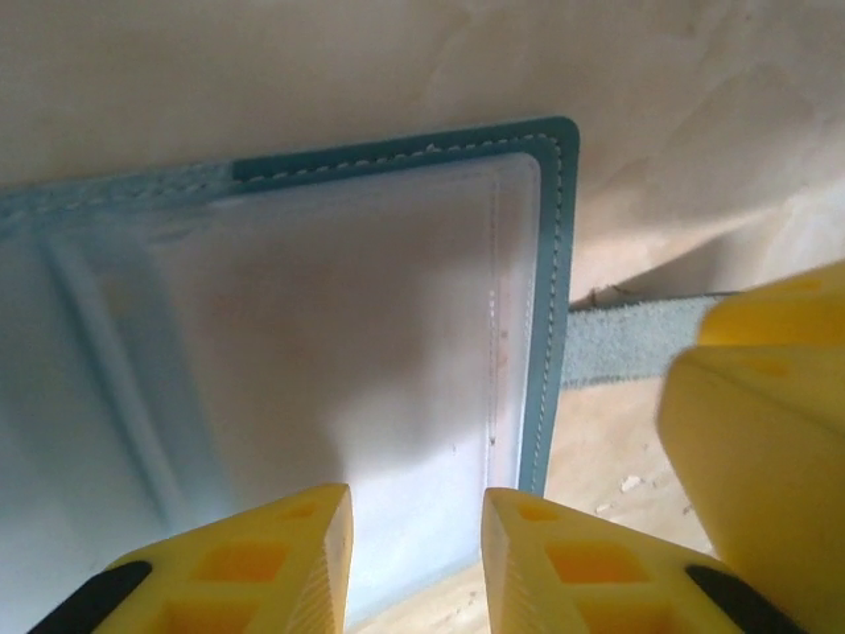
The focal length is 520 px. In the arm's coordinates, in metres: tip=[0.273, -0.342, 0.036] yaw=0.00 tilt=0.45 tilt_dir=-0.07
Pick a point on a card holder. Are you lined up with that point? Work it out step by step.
Card holder: pixel (285, 324)
Spot straight below the gripper: (380, 448)
Error right in the picture ≈ -0.017 m
Error up in the picture ≈ 0.033 m
Picture right, in the arm's axes = (cos(yaw), sin(yaw)) = (cos(0.00), sin(0.00)) = (1.000, 0.000)
Picture up, in the arm's axes = (-sin(yaw), cos(yaw)) = (0.000, 1.000)
Move = error right × picture right + error up × picture up = -0.017 × (1.000, 0.000) + 0.033 × (0.000, 1.000) = (-0.017, 0.033) m
Target = tip + move = (0.273, -0.342) + (-0.017, 0.033) = (0.256, -0.309) m
Distance to move = √((-0.017)² + 0.033²) = 0.037 m
Lined up (within 0.02 m)? 0.037 ≥ 0.02, so no
